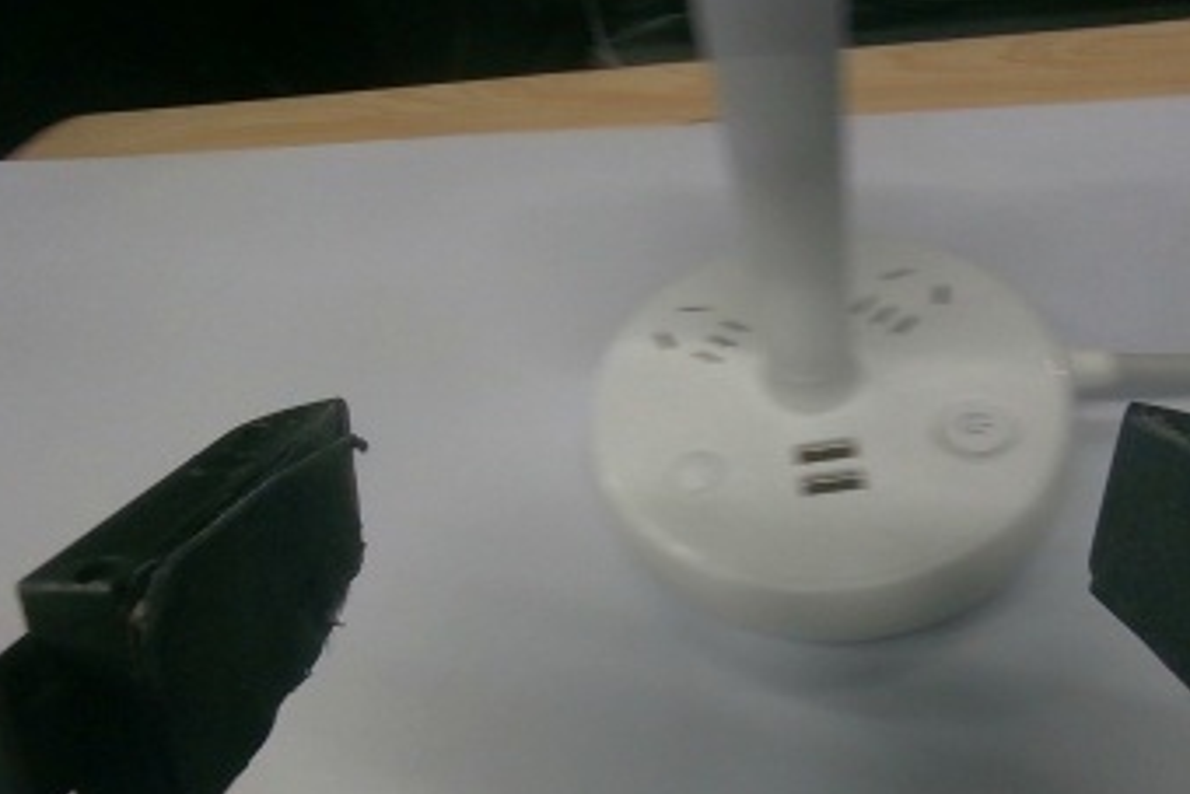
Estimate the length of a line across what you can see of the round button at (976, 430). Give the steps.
Physical span ≈ 1.6 cm
Edge pixels: (939, 430), (1016, 430)
Span in pixels = 1016 − 939 = 77 px
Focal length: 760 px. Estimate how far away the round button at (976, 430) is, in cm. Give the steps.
Depth = focal length × physical span / span in pixels = 760 × 1.6 / 77 = 15.8 cm
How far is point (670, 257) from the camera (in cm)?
28.2
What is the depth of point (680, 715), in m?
0.172
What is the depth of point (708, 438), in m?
0.185
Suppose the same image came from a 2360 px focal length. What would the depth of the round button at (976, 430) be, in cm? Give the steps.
Depth = focal length × physical span / span in pixels = 2360 × 1.6 / 77 = 49.0 cm
